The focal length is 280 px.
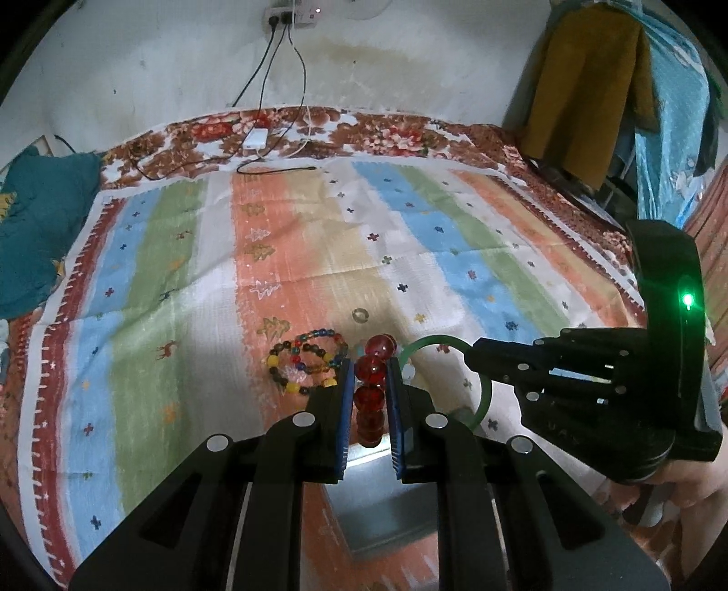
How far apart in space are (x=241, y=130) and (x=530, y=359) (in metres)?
0.963

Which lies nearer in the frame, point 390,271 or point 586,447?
point 586,447

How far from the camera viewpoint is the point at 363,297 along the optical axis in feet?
1.268

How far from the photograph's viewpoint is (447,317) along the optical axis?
15.21 inches

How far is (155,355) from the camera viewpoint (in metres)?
0.262

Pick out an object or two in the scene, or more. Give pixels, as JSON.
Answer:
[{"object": "red bead bracelet", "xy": [371, 384]}]

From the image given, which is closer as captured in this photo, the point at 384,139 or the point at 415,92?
the point at 384,139

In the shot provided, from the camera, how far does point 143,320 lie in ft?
0.926

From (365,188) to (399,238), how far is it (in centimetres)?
20.4

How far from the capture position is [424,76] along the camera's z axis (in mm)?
851

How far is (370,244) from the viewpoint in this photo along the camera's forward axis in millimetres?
462

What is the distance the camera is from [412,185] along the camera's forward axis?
669 mm

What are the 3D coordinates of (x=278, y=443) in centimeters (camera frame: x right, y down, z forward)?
(-2.5, 3.9, 6.6)

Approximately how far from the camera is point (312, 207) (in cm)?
52.3

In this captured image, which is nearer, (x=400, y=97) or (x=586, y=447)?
(x=586, y=447)

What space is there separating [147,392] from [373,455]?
0.852ft

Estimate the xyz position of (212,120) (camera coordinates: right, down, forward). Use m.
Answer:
(-0.531, -0.608, 0.689)

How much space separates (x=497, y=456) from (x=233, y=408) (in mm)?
263
